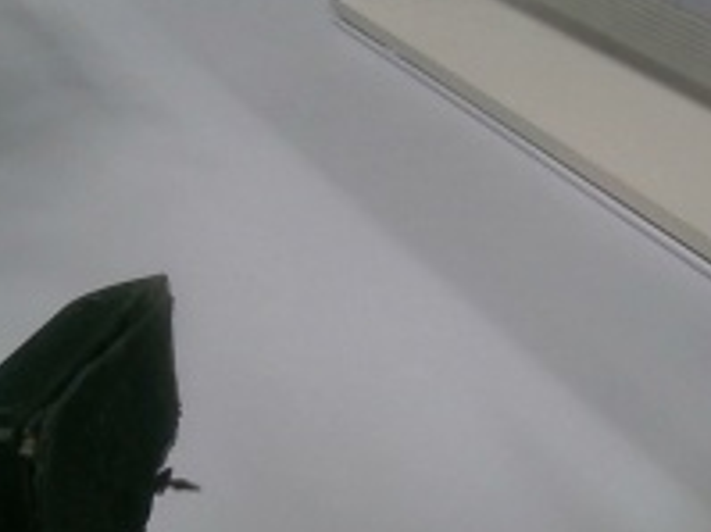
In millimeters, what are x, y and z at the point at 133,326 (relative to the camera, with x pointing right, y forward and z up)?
(-24, 85, -7)

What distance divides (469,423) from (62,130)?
22.8 cm

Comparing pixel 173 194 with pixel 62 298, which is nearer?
pixel 62 298

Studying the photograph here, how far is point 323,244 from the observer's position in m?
0.296

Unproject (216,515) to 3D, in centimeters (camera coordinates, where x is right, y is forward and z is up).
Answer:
(-3.8, 20.9, -6.8)

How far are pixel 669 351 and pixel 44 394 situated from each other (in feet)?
0.757

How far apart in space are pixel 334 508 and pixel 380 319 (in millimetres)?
74

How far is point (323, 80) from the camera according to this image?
1.277ft

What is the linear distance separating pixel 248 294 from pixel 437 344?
0.225 feet

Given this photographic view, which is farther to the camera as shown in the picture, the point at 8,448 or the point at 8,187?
the point at 8,187

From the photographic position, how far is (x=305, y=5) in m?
0.455

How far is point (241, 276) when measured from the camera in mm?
281

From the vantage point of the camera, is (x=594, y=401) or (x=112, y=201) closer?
(x=594, y=401)

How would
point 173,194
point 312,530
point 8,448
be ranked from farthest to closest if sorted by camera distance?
point 173,194 → point 312,530 → point 8,448

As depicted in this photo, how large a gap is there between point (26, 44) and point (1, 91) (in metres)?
0.049

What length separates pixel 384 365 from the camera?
250mm

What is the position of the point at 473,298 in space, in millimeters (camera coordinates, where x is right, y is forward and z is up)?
(42, 275, -12)

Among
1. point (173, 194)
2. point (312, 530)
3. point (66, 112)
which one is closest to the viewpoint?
point (312, 530)

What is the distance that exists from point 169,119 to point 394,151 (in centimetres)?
10.4

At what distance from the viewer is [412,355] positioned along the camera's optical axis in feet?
0.834

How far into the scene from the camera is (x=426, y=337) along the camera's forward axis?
26.1 centimetres

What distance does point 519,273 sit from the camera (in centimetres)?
28.5

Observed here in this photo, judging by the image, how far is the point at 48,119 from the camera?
35.6 centimetres
